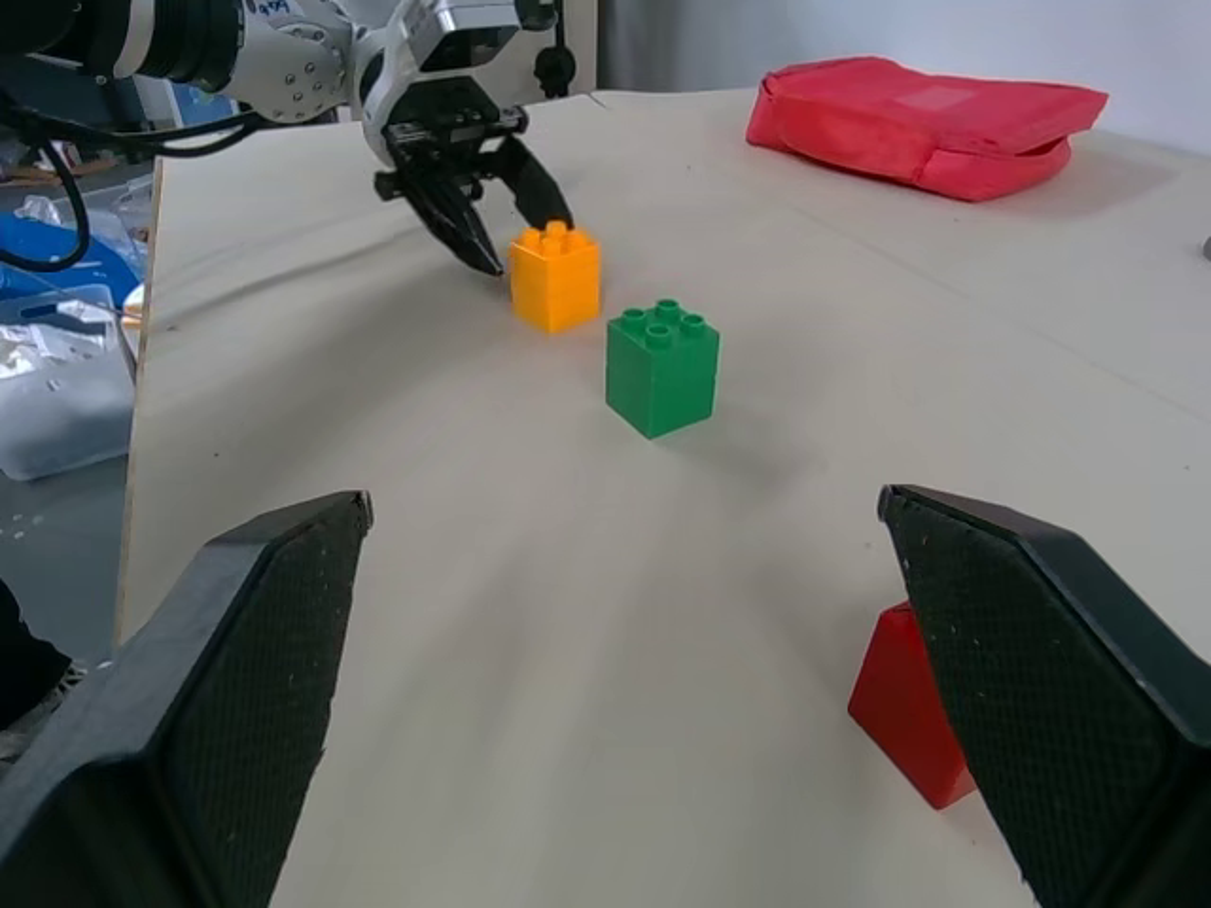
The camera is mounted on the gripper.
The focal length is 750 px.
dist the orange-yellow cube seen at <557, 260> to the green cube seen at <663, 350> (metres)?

Roughly 0.093 m.

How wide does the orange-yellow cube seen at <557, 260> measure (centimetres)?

Roughly 4.1 cm.

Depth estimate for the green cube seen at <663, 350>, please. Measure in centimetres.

Roughly 27.0 cm.

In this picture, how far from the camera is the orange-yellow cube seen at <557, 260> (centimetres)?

Roughly 33.6 cm.

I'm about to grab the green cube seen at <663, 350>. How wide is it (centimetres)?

Roughly 4.1 cm.

